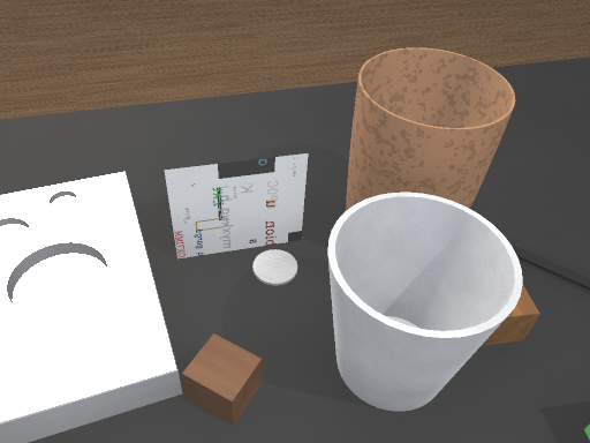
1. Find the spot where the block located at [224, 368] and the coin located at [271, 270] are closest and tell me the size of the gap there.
About 5 cm
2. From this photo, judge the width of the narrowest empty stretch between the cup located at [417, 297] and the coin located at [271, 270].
About 4 cm
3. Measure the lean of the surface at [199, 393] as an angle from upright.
About 0°
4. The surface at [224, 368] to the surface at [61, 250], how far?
About 12 cm
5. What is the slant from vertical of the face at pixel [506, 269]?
About 9°
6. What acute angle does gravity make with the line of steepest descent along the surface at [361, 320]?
About 8°
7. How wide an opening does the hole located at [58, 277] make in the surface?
About 5 cm
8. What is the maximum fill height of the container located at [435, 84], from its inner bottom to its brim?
About 10 cm
